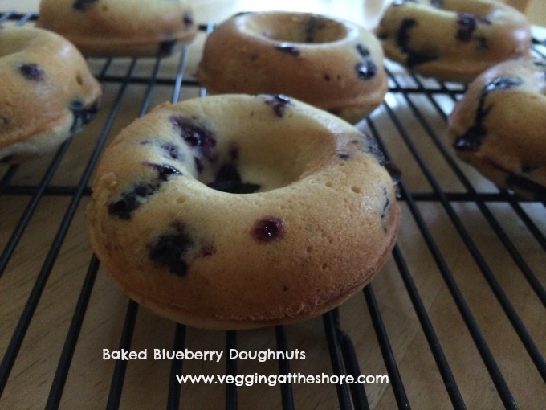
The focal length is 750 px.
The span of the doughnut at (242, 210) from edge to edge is 8 cm.
